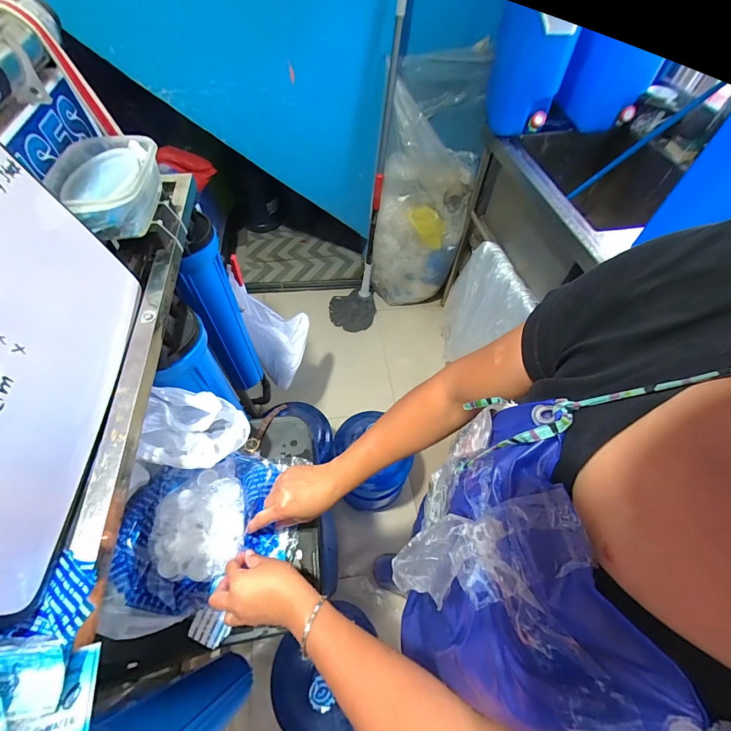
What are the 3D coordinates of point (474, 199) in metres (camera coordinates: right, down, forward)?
(0.459, -0.697, 1.435)

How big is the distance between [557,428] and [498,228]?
1130 millimetres

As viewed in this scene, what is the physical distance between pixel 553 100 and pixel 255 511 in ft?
4.542

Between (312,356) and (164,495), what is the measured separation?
122.8 cm

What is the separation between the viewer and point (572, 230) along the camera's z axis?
33.63 inches

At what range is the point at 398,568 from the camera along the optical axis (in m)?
0.246

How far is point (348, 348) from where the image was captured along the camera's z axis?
179.0cm

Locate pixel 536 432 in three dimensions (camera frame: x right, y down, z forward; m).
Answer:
(0.120, 0.047, 0.239)

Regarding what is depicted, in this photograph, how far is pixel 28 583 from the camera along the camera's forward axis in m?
0.272

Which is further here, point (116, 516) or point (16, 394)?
point (116, 516)

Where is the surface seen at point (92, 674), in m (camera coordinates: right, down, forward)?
(-0.208, 0.235, 0.260)

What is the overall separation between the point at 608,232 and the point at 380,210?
0.862 m

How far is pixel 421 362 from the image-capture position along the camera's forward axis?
1.705 m

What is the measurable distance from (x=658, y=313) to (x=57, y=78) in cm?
76.8

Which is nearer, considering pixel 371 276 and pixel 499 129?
pixel 499 129

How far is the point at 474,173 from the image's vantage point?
132.4cm

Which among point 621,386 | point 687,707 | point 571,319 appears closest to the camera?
point 687,707

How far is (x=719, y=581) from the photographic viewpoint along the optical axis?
155 millimetres

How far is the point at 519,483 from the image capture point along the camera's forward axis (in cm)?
23.2

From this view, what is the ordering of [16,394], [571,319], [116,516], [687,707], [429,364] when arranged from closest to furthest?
1. [687,707]
2. [571,319]
3. [16,394]
4. [116,516]
5. [429,364]

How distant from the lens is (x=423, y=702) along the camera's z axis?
297mm

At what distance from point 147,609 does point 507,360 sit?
0.554 m

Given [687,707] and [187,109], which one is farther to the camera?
[187,109]
